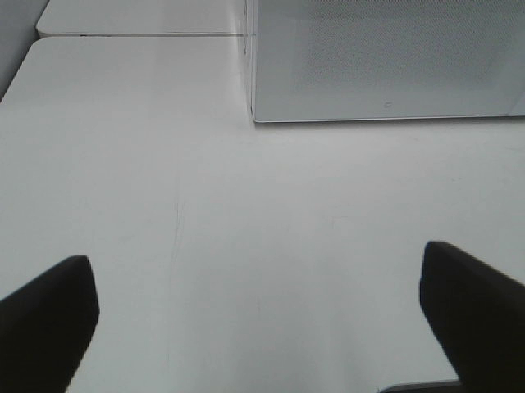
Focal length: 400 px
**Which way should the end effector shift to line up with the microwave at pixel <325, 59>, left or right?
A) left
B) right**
B

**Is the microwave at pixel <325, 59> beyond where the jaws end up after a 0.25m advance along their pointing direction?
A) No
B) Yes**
B

